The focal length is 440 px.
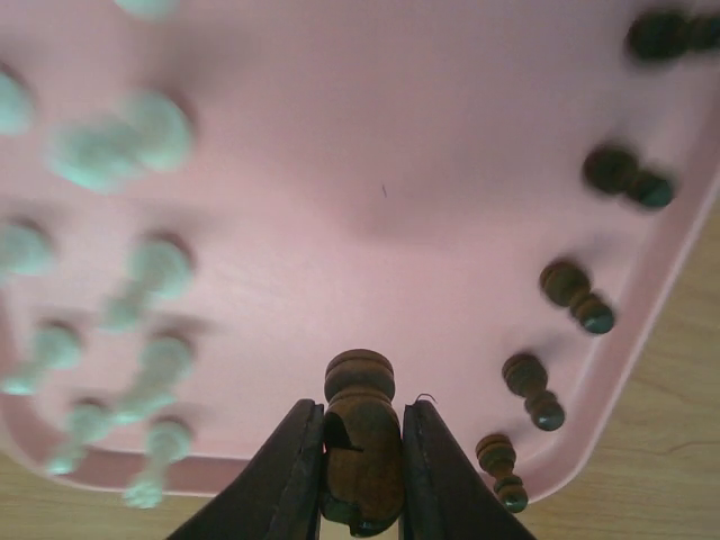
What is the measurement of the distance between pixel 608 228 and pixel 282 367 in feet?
0.397

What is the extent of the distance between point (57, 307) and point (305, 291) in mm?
83

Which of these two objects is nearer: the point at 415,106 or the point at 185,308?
the point at 415,106

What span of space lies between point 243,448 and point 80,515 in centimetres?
8.8

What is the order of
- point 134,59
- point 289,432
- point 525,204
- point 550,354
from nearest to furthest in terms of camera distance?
point 289,432 < point 134,59 < point 525,204 < point 550,354

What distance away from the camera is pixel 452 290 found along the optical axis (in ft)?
0.493

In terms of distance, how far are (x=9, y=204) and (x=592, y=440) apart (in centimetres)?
21.4

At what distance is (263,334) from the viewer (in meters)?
0.155

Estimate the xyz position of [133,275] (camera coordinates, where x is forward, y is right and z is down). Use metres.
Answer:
(0.133, -0.069, 0.002)

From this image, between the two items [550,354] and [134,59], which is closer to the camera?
[134,59]

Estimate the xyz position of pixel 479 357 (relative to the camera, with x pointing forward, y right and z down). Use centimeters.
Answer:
(16.3, 4.4, 3.2)

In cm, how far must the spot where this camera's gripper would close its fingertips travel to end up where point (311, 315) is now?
6.2

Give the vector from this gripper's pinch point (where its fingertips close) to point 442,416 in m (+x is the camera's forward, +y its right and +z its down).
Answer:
(0.080, 0.032, 0.025)

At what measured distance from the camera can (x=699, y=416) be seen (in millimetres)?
184

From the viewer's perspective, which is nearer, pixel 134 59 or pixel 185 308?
pixel 134 59

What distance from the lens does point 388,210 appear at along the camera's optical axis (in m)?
0.137

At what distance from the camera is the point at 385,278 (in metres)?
0.147

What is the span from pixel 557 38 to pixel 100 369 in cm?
18.1

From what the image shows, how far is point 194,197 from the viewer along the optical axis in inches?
5.22

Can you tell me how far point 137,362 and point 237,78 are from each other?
10.5 cm

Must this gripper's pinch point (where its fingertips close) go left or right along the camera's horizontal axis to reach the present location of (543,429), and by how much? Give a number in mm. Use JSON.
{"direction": "right", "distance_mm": 59}

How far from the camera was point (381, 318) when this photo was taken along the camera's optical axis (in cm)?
15.4

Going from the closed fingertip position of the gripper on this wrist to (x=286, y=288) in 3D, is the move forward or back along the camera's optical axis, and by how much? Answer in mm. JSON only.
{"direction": "forward", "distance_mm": 52}

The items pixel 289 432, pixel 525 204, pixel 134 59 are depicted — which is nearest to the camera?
pixel 289 432

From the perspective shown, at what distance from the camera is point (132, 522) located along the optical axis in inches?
7.81

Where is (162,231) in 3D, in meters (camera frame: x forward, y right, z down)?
(0.137, -0.062, -0.012)

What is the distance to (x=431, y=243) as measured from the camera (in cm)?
14.3
